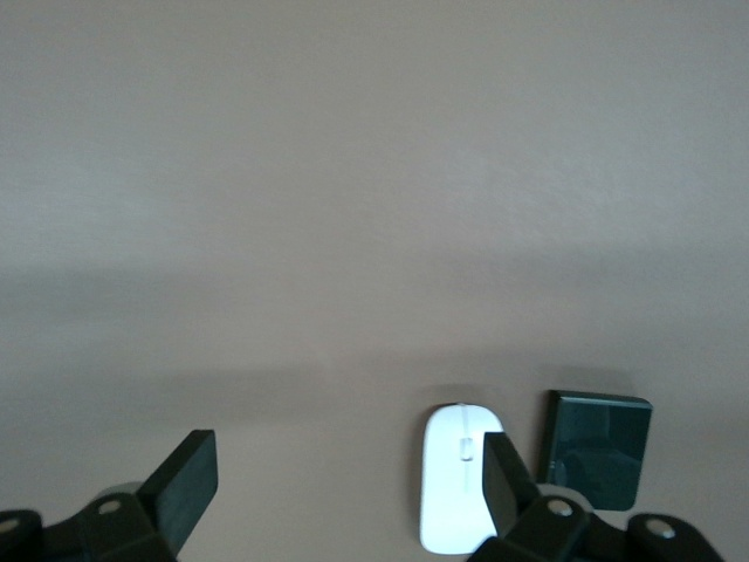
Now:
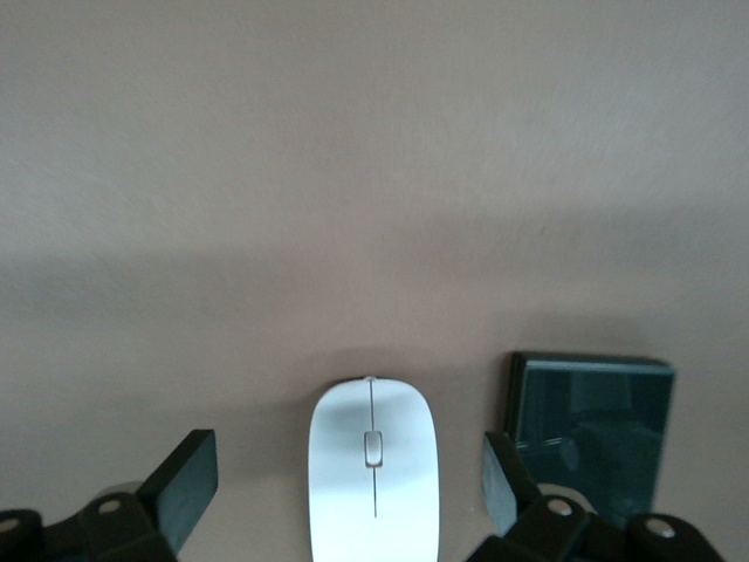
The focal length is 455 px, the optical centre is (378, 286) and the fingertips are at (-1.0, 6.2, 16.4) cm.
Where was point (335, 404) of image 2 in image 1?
[442, 420]
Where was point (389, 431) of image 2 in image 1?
[476, 438]
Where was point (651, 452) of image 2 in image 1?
[630, 476]
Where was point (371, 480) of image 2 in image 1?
[464, 469]
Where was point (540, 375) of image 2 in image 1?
[569, 406]
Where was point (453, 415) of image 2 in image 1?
[511, 431]
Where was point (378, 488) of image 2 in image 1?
[468, 475]
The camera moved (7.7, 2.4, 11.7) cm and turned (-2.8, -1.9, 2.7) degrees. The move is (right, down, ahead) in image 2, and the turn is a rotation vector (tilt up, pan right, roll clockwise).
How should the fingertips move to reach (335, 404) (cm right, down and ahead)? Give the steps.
Same point in image 1: (442, 420)
Lens distortion: small
With the camera's turn undone = (442, 420) rotated by (2.8, 1.9, -2.7) degrees = (462, 393)
Disparity in x = 462 − 335 = 127 px
Pixels from centre = 462 − 378 = 84 px
Depth = (focal length × move right − pixels from centre × move ahead) / disparity = (455 × 7.7 − 84 × 11.7) / 127 = (3503.5 − 982.8) / 127 = 2520.7 / 127 = 19.8 cm
Right of the camera = (x − centre x) × depth / focal length = (335 − 378) × 19.8 / 455 = -1.9 cm
Down from the camera = (y − centre y) × depth / focal length = (404 − 286) × 19.8 / 455 = 5.1 cm
From the fingertips = (right, down, depth) − fingertips = (-1.9, 5.1, 19.8) − (-1.0, 6.2, 16.4) = (-0.9, -1.1, 3.4) cm
If I closed now, would that point be between the fingertips? no
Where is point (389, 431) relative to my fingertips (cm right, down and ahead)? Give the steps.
Same point in image 1: (476, 438)
Lens distortion: small
With the camera's turn undone = (476, 438) rotated by (2.8, 1.9, -2.7) degrees = (497, 410)
Disparity in x = 497 − 389 = 108 px
Pixels from centre = 497 − 378 = 119 px
Depth = (focal length × move right − pixels from centre × move ahead) / disparity = (455 × 7.7 − 119 × 11.7) / 108 = (3503.5 − 1392.3) / 108 = 2111.2 / 108 = 19.5 cm
Right of the camera = (x − centre x) × depth / focal length = (389 − 378) × 19.5 / 455 = 0.5 cm
Down from the camera = (y − centre y) × depth / focal length = (431 − 286) × 19.5 / 455 = 6.2 cm
From the fingertips = (right, down, depth) − fingertips = (0.5, 6.2, 19.5) − (-1.0, 6.2, 16.4) = (1.5, 0.0, 3.1) cm
If I closed now, would that point be between the fingertips? no
